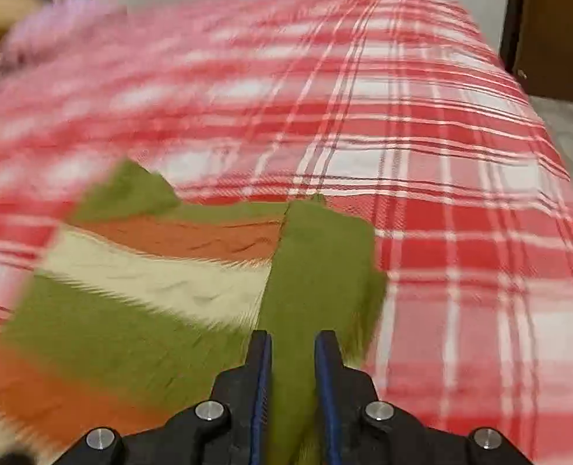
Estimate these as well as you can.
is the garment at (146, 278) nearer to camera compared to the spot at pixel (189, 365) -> No.
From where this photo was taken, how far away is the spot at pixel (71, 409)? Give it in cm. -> 12.2 centimetres.
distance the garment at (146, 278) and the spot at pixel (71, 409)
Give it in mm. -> 78 millimetres.
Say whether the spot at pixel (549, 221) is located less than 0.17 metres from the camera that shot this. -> No.
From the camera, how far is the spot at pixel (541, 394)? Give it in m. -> 0.146 metres.
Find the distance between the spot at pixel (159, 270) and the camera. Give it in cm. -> 17.9 centimetres.
